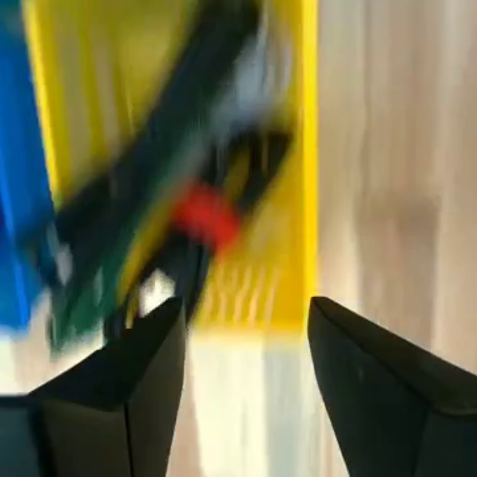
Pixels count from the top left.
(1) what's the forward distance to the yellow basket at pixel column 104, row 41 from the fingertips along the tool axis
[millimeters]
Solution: 129 mm
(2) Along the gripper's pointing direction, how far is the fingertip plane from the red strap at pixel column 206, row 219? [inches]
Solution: 2.7 in
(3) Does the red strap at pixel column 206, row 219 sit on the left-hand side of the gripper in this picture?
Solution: yes
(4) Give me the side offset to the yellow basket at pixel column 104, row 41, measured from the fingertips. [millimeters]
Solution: 62 mm left
